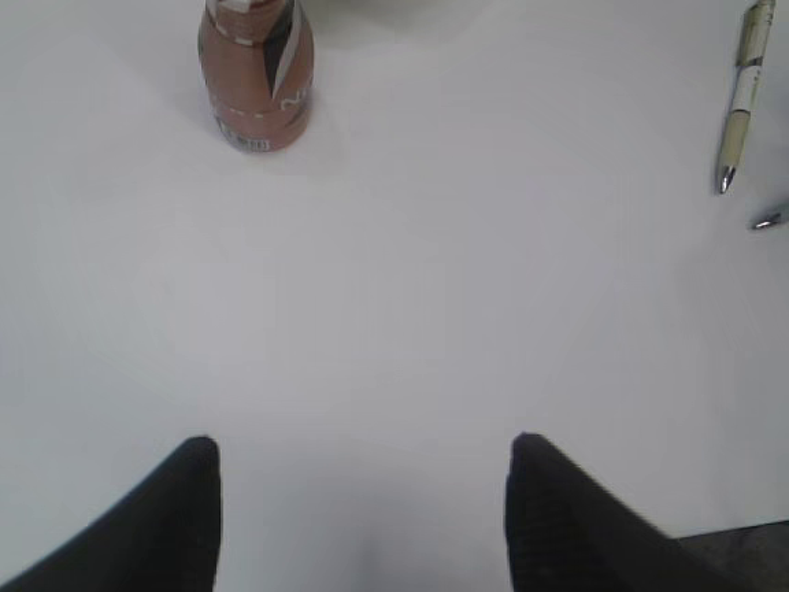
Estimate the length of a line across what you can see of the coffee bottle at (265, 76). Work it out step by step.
Physical size: about 5.2 cm
Edge pixels: (204, 76), (311, 76)
Size in pixels = 311 - 204 = 107 px
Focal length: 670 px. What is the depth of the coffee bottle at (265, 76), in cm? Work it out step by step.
Depth = focal length * physical size / size in pixels = 670 * 5.2 / 107 = 32.6 cm
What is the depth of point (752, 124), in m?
0.434
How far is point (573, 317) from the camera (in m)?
0.399
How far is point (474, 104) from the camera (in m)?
0.418
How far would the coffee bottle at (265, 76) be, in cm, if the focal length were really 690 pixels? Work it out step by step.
Depth = focal length * physical size / size in pixels = 690 * 5.2 / 107 = 33.5 cm
